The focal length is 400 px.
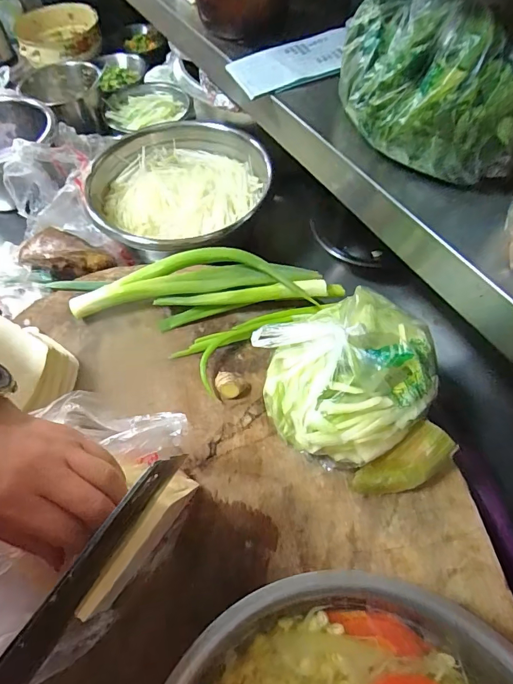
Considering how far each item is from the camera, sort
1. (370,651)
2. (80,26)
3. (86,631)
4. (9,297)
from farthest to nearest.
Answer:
1. (80,26)
2. (9,297)
3. (86,631)
4. (370,651)

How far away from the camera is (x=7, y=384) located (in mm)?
263

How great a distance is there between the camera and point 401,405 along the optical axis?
32.2cm

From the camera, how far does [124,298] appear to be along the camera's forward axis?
0.429 metres

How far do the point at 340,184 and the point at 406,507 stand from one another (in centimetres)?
45.0

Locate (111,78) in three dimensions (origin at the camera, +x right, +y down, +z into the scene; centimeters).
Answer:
(-29.9, -53.3, 85.8)

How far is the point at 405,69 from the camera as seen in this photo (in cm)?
36.3

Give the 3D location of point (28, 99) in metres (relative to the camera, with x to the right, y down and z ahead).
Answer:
(-0.387, -0.405, 0.696)

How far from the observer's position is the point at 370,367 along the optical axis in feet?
1.081

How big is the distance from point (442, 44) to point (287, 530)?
40.9 centimetres

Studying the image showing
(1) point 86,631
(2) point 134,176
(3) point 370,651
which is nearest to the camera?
(3) point 370,651

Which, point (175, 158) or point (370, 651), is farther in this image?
point (175, 158)

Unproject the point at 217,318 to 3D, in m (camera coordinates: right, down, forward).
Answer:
(-0.045, -0.024, 0.444)

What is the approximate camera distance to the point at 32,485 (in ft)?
0.703

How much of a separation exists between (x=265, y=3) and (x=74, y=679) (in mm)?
738

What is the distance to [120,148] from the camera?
63.6cm

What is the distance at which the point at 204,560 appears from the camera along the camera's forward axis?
0.310 m

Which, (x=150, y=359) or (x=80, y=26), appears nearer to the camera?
(x=150, y=359)

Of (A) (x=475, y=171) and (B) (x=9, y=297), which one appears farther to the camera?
(B) (x=9, y=297)

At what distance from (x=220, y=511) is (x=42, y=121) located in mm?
709

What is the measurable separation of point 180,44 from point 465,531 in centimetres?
73.0

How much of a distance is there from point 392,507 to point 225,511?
0.139 m

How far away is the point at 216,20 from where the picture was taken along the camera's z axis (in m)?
0.561
